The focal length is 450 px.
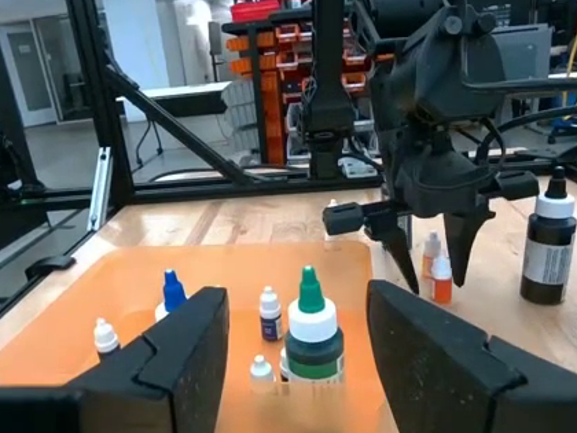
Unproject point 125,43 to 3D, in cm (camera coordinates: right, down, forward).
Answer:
(-145.6, -154.5, 387.5)

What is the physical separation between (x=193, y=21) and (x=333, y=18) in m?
3.612

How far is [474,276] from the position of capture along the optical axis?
46.3cm

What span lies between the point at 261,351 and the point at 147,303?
0.456 ft

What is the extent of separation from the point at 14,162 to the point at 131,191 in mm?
208

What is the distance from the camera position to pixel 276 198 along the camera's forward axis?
0.740 meters

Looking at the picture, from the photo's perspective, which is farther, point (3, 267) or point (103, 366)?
point (3, 267)

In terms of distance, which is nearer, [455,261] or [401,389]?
[401,389]

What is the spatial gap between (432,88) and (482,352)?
0.858 ft

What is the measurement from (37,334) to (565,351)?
39.7cm

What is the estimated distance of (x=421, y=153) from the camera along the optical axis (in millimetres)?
356

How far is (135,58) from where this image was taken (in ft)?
12.832

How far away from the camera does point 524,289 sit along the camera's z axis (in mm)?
417

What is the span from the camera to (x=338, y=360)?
0.263 m

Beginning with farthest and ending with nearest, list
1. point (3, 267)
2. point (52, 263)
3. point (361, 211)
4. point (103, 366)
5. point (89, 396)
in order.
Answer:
point (3, 267) > point (52, 263) > point (361, 211) > point (103, 366) > point (89, 396)

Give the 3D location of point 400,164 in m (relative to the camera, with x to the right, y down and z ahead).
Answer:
(0.091, -0.043, 0.374)

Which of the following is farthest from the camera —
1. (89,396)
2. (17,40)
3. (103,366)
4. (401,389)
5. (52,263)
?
(17,40)

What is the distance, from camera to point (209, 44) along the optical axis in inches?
151.55

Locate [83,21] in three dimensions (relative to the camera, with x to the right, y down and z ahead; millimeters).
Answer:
(-323, -306, 675)

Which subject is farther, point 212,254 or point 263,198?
point 263,198

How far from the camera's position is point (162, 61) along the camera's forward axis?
12.871ft

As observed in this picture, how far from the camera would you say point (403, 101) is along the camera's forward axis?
1.084ft

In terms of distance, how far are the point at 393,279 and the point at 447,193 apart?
0.513 ft
